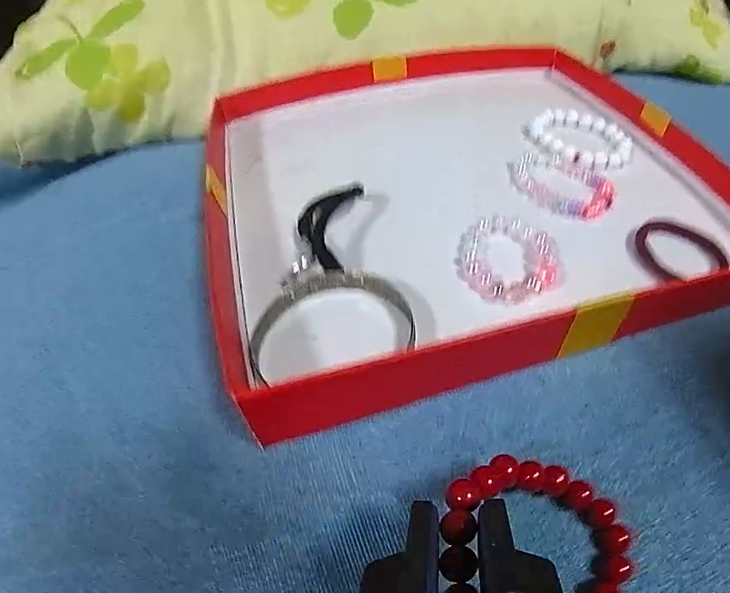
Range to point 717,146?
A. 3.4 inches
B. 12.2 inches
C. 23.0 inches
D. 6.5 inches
B
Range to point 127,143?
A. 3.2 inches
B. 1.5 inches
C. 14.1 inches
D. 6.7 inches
C
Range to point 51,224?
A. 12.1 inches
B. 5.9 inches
A
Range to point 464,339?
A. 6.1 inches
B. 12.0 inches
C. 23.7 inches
A
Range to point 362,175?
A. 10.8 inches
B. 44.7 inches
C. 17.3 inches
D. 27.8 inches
A
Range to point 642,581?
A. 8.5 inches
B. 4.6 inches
B
